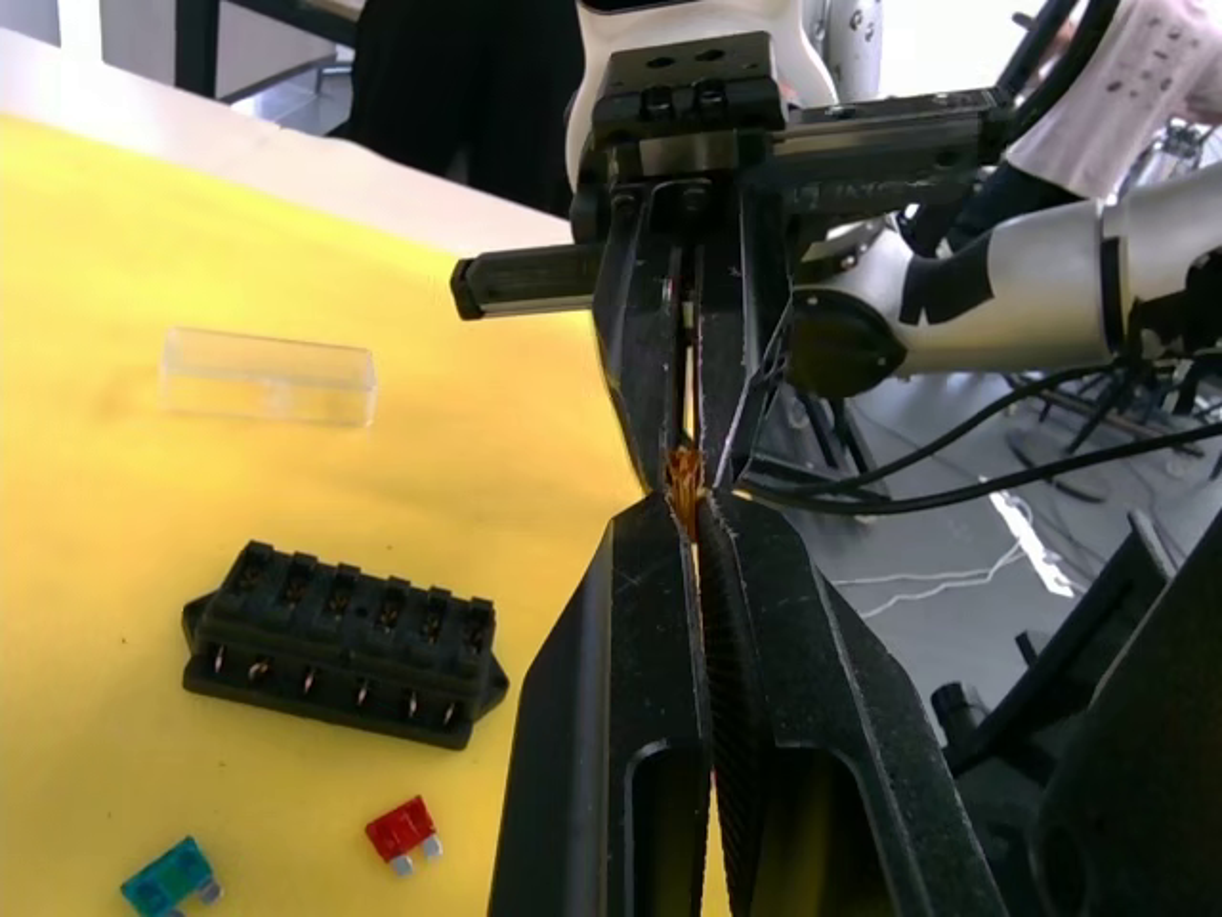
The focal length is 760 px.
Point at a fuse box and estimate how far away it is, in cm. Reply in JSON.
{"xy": [346, 640], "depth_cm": 23.3}
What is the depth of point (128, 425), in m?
0.311
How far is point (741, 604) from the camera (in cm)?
7.0
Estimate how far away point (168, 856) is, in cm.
18.7
